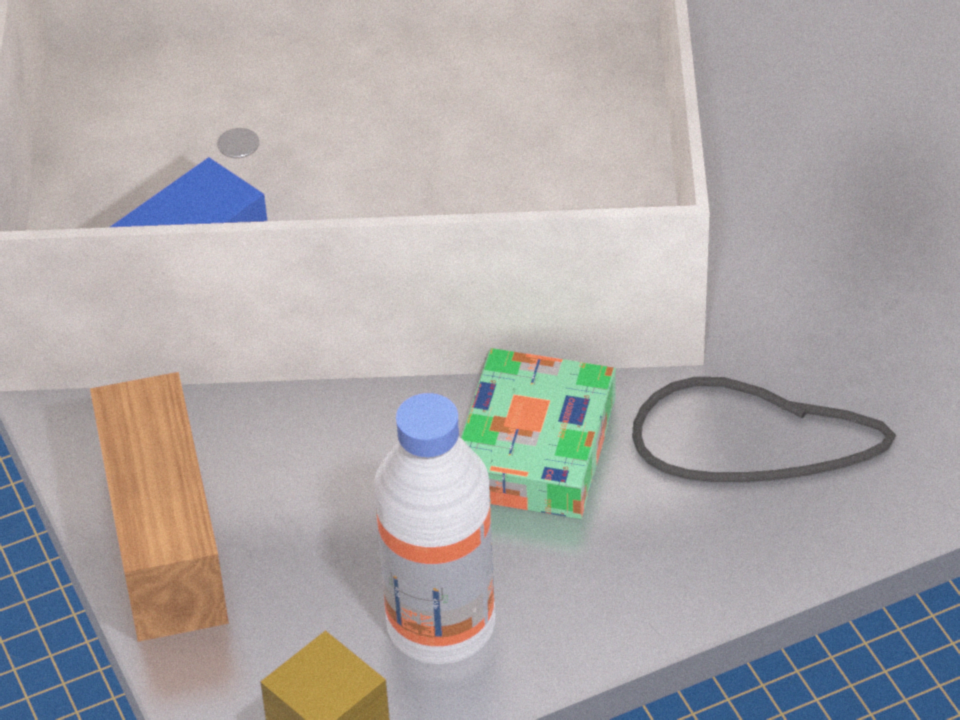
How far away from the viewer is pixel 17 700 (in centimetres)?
265.4

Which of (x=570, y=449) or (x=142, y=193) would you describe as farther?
(x=142, y=193)

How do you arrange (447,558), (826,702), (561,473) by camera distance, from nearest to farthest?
(447,558)
(561,473)
(826,702)

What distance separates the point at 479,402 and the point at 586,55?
32.0 cm

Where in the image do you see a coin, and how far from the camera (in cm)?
[238, 143], 176.9 cm

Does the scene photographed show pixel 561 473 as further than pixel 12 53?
No

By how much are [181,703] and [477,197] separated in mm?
396

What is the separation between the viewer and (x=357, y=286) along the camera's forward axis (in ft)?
5.207

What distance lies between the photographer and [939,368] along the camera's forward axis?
5.356 feet

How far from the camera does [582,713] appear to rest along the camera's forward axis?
58.89 inches

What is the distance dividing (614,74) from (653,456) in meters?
0.316

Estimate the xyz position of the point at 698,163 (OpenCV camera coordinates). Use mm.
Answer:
(119, -107, 1578)

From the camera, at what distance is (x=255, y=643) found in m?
1.516

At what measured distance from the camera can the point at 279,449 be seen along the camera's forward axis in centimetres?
160.7

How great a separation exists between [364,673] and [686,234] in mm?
304

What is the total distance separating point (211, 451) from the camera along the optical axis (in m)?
1.607

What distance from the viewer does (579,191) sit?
1.734 meters

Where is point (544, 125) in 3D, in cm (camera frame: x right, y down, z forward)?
(3.9, -14.3, 177.4)
